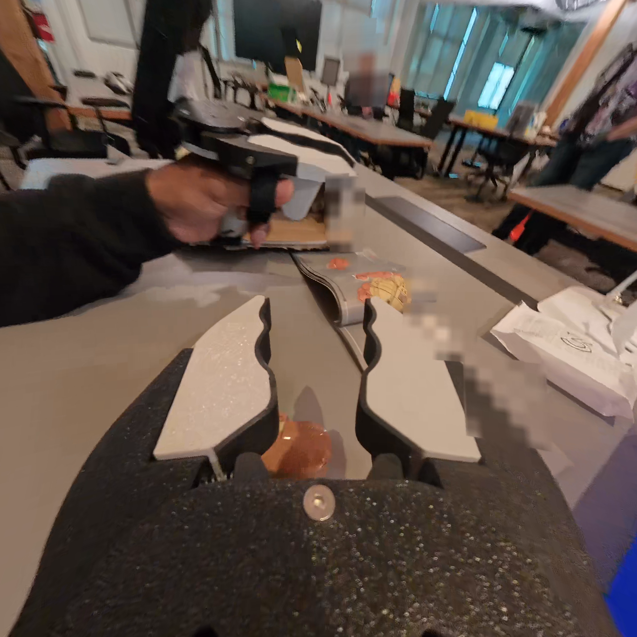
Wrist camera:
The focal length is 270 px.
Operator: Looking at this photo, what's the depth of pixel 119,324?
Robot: About 252 mm
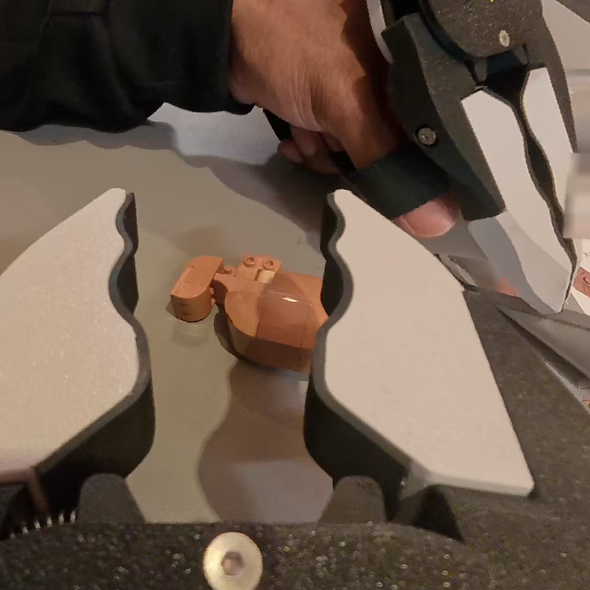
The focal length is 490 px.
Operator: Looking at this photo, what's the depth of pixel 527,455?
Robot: About 73 mm
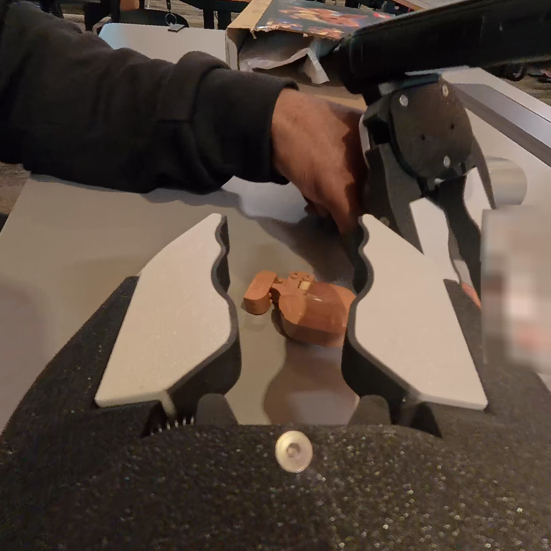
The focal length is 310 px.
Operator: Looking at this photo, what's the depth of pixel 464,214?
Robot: About 176 mm
